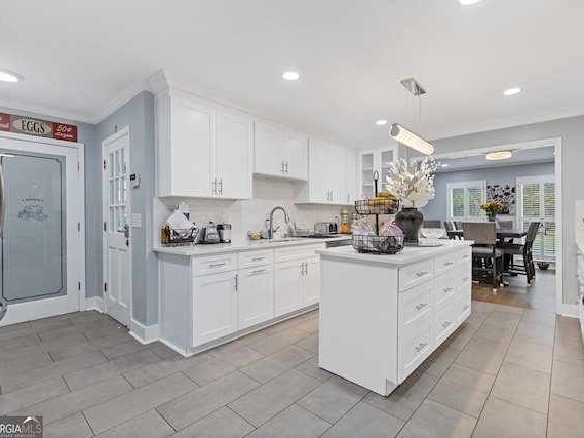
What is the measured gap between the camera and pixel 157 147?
9.77ft

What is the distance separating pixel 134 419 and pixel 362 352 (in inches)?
56.9

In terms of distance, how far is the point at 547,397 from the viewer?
6.22 feet

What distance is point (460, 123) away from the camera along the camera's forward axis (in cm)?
414

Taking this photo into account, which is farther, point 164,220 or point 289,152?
point 289,152

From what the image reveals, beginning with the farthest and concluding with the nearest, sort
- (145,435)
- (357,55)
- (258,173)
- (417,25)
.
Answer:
(258,173)
(357,55)
(417,25)
(145,435)

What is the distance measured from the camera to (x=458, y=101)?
10.9 ft

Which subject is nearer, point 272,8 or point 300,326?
point 272,8

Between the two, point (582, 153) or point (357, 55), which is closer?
point (357, 55)

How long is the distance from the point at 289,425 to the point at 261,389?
0.42 metres

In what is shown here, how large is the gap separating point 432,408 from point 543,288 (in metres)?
4.29

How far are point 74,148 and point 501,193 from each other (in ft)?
29.0

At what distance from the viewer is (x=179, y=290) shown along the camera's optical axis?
8.89 feet

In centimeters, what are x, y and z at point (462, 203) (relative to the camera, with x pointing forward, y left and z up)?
(815, -475, 43)

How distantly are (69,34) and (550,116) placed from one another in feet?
16.4

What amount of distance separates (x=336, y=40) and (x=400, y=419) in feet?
8.39

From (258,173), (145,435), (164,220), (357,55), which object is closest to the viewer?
(145,435)

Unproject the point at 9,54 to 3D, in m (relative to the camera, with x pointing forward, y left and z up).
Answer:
(2.49, 2.23, 1.30)

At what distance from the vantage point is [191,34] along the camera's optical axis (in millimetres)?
2183

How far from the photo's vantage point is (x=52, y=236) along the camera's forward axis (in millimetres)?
3777

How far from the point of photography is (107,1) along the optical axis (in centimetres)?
187

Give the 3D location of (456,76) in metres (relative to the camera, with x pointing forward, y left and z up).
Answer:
(2.73, -1.54, 1.33)

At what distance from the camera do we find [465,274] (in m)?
2.95
